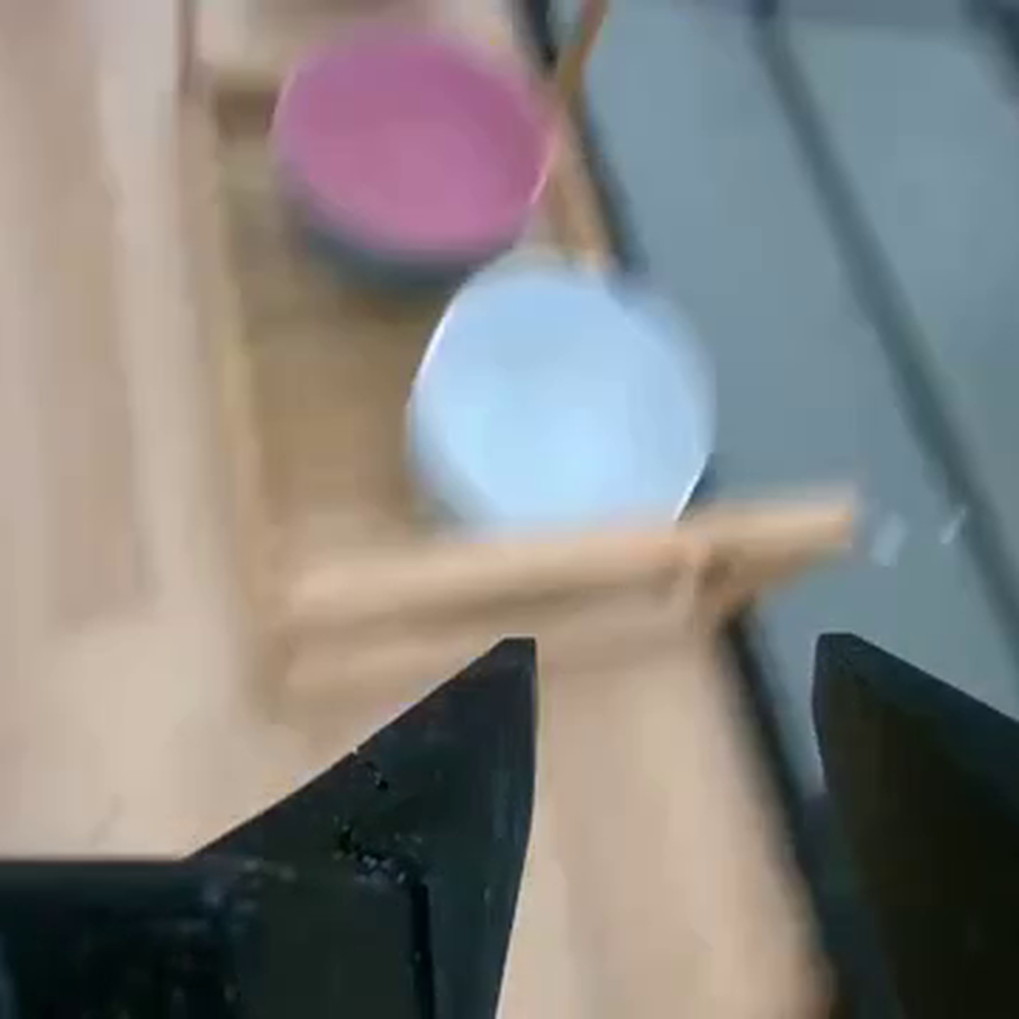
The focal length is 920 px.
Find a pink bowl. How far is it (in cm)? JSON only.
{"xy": [414, 131], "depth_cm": 54.7}
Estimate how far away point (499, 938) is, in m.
0.08
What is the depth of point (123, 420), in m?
0.48
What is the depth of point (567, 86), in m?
0.63
